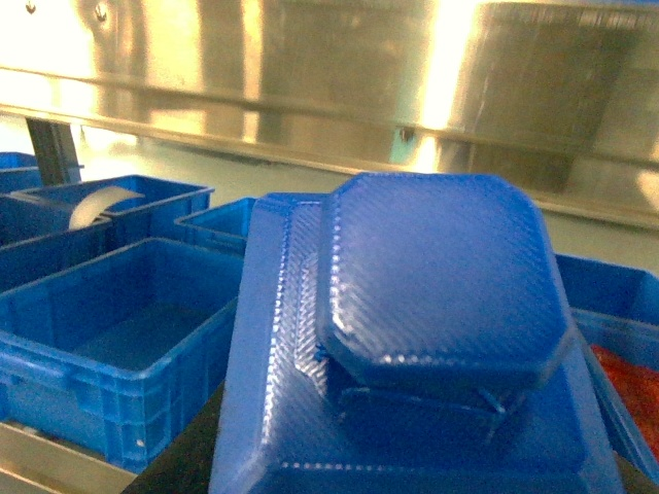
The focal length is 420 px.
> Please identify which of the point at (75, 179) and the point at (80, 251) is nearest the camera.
the point at (80, 251)
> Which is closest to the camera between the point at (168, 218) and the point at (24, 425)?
the point at (24, 425)
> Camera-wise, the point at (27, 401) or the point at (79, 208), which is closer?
the point at (27, 401)
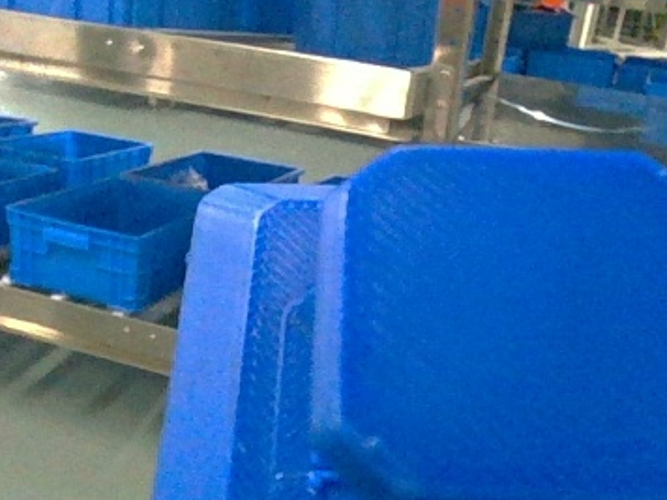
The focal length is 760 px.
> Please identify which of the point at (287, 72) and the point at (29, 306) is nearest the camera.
the point at (287, 72)
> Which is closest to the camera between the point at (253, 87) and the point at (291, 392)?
the point at (291, 392)
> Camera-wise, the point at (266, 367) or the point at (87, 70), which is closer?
the point at (266, 367)
